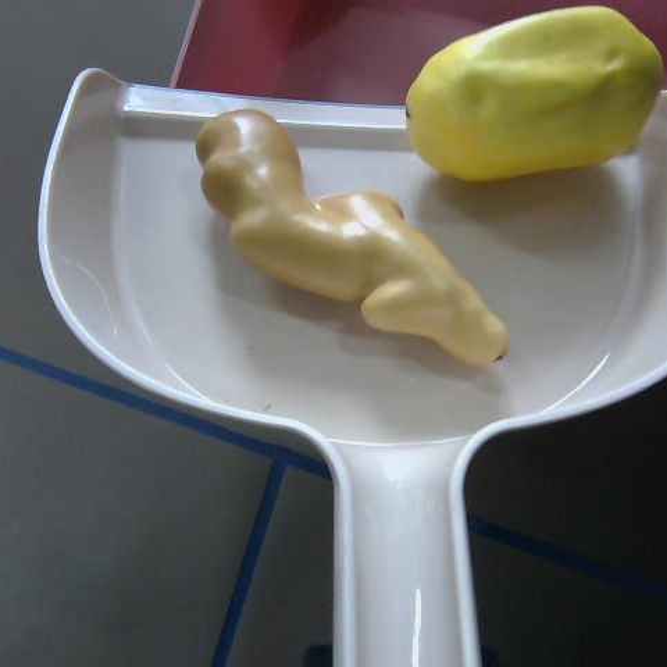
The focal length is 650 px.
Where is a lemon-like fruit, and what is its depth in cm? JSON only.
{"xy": [535, 91], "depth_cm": 20.7}
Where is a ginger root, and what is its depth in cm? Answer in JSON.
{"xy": [342, 243], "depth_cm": 21.0}
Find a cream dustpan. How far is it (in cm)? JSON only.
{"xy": [175, 361], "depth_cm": 22.2}
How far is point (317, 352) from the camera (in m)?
0.23
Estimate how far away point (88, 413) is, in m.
0.46
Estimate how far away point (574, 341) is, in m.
0.23
